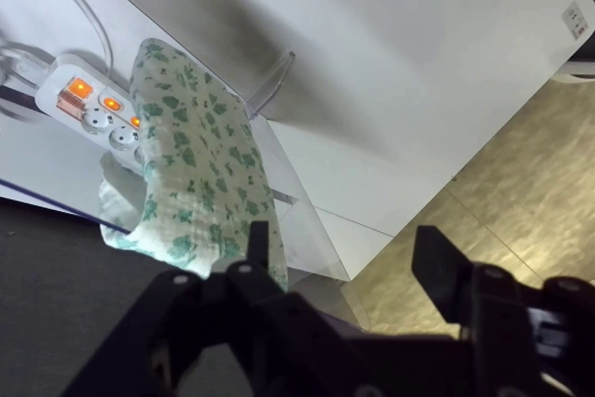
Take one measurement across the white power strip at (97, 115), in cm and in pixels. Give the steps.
Real size: about 7.9 cm
Endpoints: (84, 136), (117, 86)
Size in pixels = sqrt((117 - 84)^2 + (136 - 86)^2) = 60 px
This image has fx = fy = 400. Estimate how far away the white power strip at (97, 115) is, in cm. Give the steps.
Depth = focal length * real size / size in pixels = 400 * 7.9 / 60 = 52.7 cm
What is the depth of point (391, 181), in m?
0.875
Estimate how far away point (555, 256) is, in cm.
309.7
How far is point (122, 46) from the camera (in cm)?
52.8
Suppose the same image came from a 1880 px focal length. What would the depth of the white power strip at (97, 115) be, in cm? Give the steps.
Depth = focal length * real size / size in pixels = 1880 * 7.9 / 60 = 247.5 cm
